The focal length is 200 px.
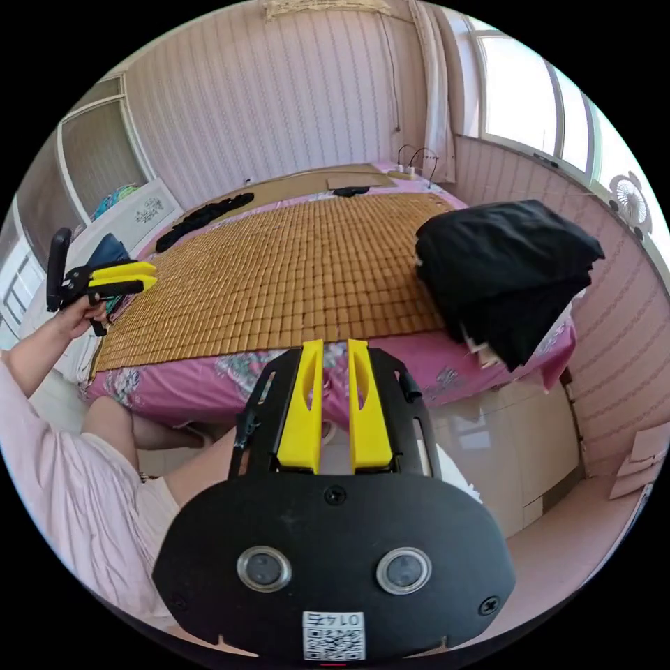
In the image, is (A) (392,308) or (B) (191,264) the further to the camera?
(B) (191,264)

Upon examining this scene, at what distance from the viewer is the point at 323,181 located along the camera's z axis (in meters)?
0.994

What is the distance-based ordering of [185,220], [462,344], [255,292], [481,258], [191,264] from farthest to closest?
[185,220]
[191,264]
[255,292]
[462,344]
[481,258]

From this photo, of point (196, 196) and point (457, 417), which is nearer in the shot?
point (457, 417)

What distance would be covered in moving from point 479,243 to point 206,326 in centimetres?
58.0

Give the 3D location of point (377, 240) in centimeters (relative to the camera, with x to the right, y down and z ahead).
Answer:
(13.1, -28.9, 51.2)

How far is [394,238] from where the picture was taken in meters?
0.511

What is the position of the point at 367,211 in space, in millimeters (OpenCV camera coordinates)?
(131, -483, 634)

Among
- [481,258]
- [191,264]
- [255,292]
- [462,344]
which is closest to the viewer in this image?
[481,258]

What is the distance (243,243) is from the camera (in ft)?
2.083

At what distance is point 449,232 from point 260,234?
647 millimetres

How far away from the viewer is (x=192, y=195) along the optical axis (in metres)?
1.278

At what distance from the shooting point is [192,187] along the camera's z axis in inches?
47.74

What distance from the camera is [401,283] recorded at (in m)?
0.407

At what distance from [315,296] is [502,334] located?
35.7cm

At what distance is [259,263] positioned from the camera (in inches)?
21.05

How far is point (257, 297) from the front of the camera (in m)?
0.444

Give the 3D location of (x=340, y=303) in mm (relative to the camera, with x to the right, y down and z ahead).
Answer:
(17, -76, 396)

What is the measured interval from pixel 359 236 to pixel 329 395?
47.0 centimetres

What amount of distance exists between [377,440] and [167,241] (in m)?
1.463

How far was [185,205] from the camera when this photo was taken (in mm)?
1325

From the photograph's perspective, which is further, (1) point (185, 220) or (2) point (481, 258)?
(1) point (185, 220)

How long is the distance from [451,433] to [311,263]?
0.808 metres
